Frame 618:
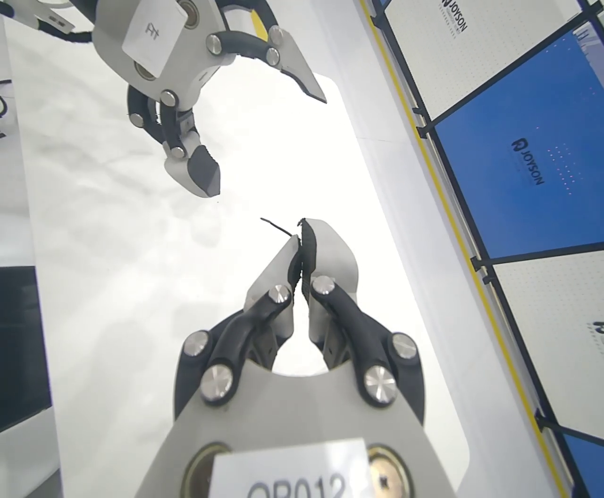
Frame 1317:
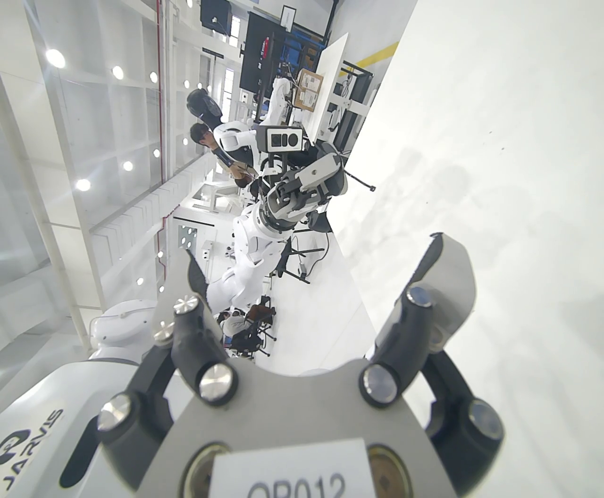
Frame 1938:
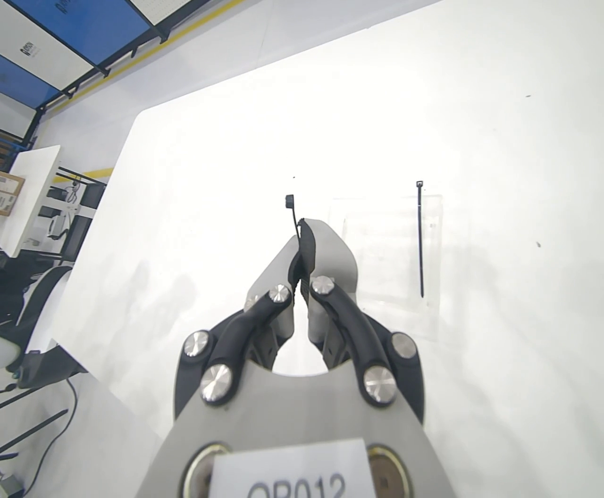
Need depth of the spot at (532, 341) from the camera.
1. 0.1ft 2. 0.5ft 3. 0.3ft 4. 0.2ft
2
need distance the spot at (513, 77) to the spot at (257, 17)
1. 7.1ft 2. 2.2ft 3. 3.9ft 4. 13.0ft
1
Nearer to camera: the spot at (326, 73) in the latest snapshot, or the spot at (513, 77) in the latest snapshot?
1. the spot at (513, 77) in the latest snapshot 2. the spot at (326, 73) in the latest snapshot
1
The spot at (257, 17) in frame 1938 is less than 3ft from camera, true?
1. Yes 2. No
2
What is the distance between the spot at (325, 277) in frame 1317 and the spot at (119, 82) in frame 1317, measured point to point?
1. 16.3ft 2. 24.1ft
1
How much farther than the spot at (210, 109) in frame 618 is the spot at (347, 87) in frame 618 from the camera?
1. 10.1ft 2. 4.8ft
2
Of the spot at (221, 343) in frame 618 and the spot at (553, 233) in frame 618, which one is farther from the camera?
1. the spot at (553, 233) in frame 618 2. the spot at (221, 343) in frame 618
1
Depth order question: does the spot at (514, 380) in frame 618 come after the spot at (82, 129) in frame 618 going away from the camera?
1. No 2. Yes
2
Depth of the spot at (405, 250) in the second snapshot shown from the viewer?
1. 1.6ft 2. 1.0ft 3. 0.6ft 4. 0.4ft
2
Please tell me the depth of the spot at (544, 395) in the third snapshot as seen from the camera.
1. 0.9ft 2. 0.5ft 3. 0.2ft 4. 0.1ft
2
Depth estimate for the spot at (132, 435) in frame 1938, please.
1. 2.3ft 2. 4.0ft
2
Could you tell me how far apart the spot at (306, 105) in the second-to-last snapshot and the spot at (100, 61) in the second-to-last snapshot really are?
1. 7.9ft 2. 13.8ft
2
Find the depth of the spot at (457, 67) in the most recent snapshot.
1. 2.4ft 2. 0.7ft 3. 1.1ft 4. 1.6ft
2
